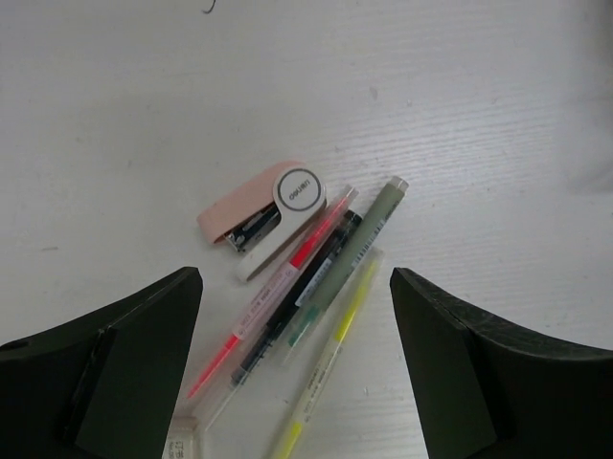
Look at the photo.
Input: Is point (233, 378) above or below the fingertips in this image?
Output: In the image, point (233, 378) is below the fingertips.
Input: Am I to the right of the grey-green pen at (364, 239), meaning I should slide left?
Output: No.
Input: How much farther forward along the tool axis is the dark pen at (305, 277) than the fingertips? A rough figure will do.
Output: Approximately 1 inch.
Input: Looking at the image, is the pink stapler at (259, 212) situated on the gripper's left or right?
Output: Left.
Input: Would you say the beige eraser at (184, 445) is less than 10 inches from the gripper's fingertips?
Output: Yes.
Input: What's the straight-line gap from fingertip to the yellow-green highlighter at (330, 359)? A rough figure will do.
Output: Approximately 3 inches.
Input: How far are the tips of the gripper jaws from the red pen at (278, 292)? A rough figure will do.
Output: Approximately 2 inches.
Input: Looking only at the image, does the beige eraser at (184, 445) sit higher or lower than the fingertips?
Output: The beige eraser at (184, 445) is lower in the image.
